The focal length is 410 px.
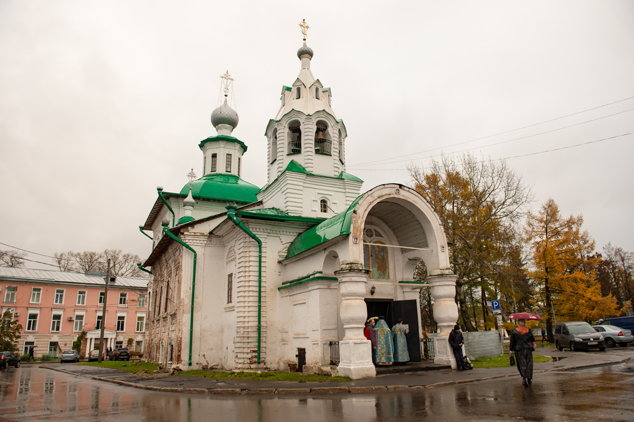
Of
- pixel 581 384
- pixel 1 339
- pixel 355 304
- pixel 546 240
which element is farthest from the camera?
pixel 1 339

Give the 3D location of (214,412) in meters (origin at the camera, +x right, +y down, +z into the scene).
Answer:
(-1.86, 3.66, 7.44)

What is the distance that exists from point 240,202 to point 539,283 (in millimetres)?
20433

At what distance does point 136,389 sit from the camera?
11945 mm

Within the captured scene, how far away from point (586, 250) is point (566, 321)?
518 centimetres

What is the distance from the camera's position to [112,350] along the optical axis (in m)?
40.6

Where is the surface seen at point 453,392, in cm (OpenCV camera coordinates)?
(288, 383, 862)

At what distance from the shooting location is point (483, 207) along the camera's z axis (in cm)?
2430

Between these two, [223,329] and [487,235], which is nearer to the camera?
[223,329]

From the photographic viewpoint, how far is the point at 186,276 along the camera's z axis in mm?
17516

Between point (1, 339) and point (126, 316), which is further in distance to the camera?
point (126, 316)

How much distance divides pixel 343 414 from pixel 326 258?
23.5 feet

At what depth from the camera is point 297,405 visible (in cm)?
788

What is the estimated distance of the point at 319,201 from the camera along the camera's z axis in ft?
59.1

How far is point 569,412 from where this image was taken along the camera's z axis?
6027 millimetres

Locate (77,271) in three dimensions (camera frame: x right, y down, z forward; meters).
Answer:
(-27.40, 6.95, 46.78)

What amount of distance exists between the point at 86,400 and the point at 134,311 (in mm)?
39015

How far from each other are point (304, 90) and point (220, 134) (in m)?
10.2

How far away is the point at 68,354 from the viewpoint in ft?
117

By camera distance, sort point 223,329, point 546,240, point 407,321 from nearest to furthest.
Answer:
point 407,321 → point 223,329 → point 546,240

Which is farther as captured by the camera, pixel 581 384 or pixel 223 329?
pixel 223 329

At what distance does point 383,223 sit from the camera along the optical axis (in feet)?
52.2

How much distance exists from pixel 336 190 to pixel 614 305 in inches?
849
